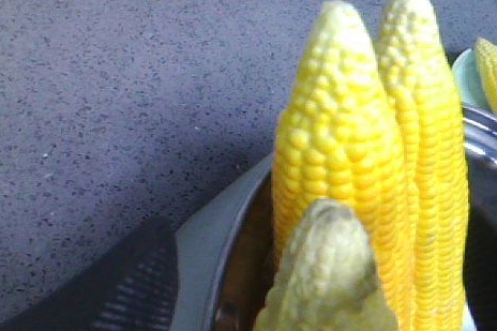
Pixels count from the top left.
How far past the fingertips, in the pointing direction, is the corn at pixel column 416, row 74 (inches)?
About 2.6 inches, forward only.
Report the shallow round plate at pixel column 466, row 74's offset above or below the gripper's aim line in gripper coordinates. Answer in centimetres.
Go 7.4 centimetres down.
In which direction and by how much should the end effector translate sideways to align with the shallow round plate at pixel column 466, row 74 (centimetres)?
From here, 14.2 centimetres to the right.
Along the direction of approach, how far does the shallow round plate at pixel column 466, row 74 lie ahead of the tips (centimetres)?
Around 36.7 centimetres to go.
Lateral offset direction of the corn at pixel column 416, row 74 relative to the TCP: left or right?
It's right for the corn at pixel column 416, row 74.
